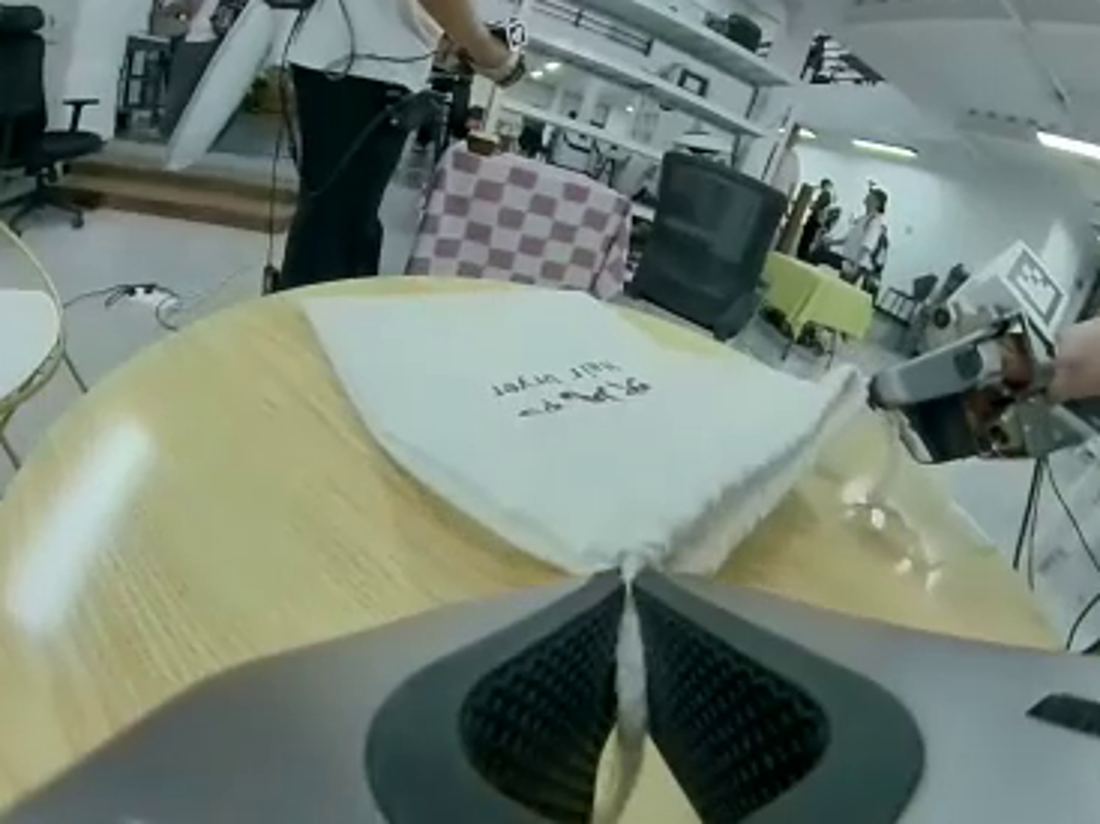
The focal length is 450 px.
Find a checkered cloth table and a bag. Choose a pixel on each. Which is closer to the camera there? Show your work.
Checkered cloth table: at (526, 223), depth: about 142.5 cm
Bag: at (558, 409), depth: about 26.4 cm
Depths: 26.4 < 142.5
Closer to the camera: bag
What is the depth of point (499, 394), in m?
0.258
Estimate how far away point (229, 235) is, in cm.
208.8
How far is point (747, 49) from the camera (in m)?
2.709
